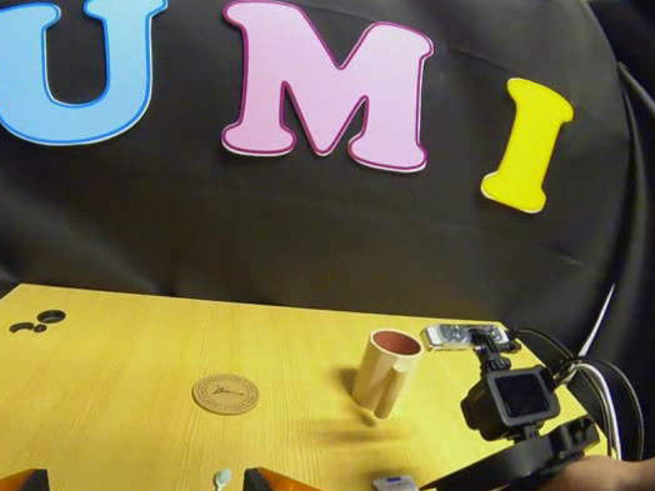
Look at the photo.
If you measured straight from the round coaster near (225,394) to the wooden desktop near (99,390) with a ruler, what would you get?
16.3 centimeters
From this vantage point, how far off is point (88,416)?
34.8 centimeters
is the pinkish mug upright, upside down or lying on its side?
roughly upright, tilted slightly
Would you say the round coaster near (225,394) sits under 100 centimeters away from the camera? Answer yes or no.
Yes
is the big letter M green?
No, the M is pink.
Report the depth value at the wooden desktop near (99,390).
40.2 centimeters
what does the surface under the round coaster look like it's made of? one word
wood
